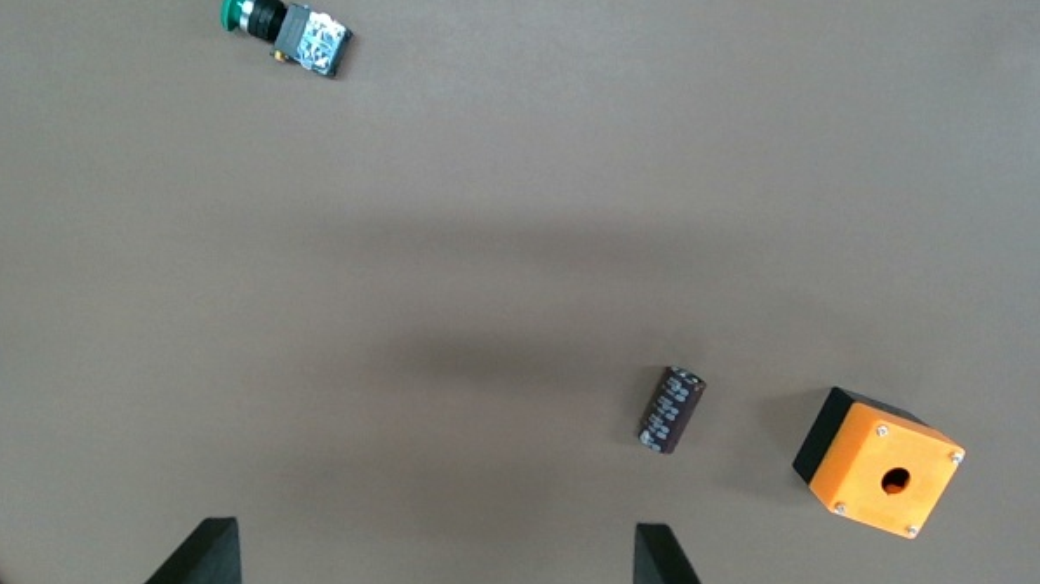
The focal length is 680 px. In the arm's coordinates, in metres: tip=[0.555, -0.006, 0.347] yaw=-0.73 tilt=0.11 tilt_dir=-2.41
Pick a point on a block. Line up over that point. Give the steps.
Block: at (875, 464)
Going straight down, the gripper lands at: (474, 270)
Error right in the image ≈ 0.289 m
Error up in the image ≈ -0.134 m
Image right, in the arm's axes = (cos(yaw), sin(yaw)) = (cos(-0.73), sin(-0.73)) = (0.745, -0.667)
Image up, in the arm's axes = (-sin(yaw), cos(yaw)) = (0.667, 0.745)
Move = error right · image right + error up · image up = 0.289 · (0.745, -0.667) + (-0.134) · (0.667, 0.745) = (0.126, -0.293) m
Target = tip + move = (0.555, -0.006) + (0.126, -0.293) = (0.681, -0.299) m
Length of the move = √(0.126² + (-0.293)²) = 0.319 m
Lined up already (within 0.02 m)? 0.319 ≥ 0.02, so no
